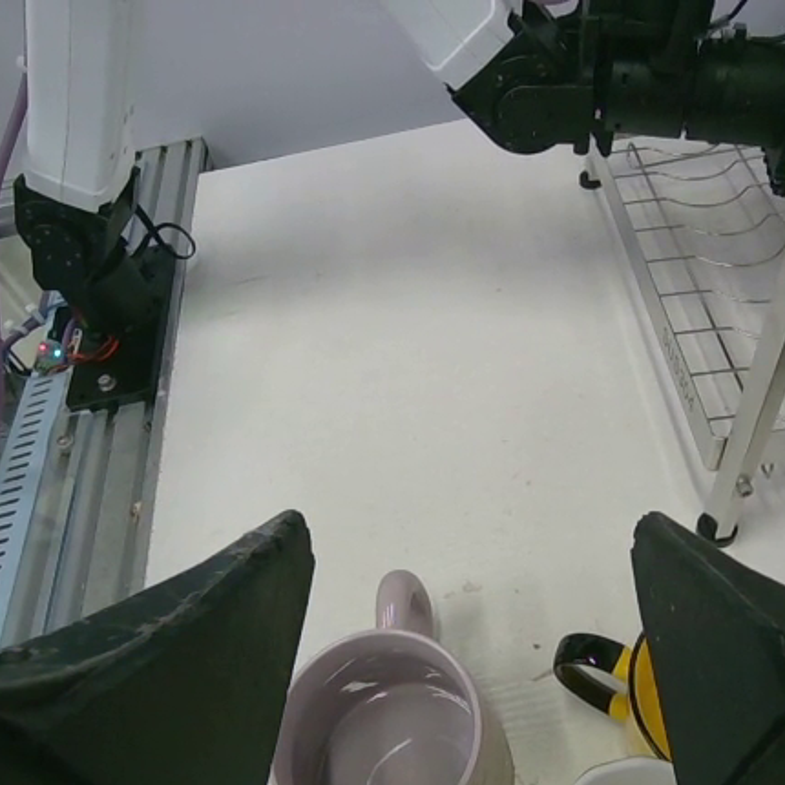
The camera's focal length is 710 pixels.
To get the yellow mug at pixel [583, 658] out of the picture by the longest sideways route, do I slide it left or right?

Left.

In a copy of this image mirrored left-to-right, is the yellow mug at pixel [583, 658] to the right or left of the lilac ceramic mug at pixel [393, 762]?

Left.

